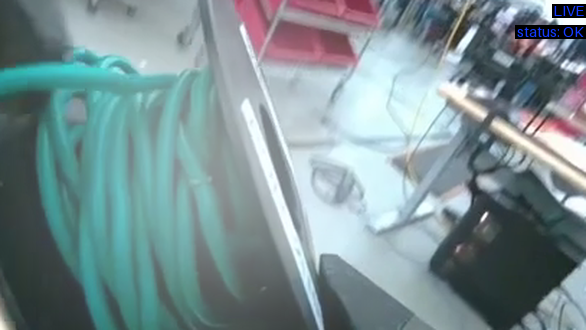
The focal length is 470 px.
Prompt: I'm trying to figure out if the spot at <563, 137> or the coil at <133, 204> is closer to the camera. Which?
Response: coil at <133, 204>

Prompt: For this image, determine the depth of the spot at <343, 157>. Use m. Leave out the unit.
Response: 2.98

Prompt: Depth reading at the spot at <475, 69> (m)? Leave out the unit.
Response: 2.34

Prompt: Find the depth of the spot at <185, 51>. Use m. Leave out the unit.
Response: 3.21

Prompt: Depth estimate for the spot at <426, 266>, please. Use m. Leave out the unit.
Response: 2.31

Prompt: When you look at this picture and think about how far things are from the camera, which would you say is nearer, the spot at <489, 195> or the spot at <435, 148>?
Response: spot at <489, 195>

